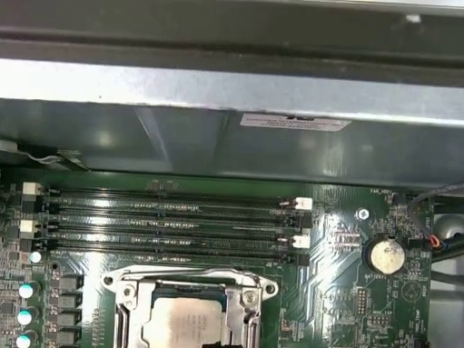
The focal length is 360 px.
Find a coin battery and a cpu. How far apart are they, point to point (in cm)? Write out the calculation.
Coin battery: pixel (384, 256), depth ≈ 20.9 cm
Cpu: pixel (178, 332), depth ≈ 20.5 cm
Gap in the image plane ≈ 12.8 cm
Depth gap = 20.9 - 20.5 = 0.4 cm
Total distance = √(gap in the image plane² + depth gap²) = √(12.8² + 0.4²) = 12.8 cm
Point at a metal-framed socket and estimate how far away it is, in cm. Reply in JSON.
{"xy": [121, 313], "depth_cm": 20.8}
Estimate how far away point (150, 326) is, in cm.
20.6
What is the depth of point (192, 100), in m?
0.06
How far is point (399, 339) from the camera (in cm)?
21.5
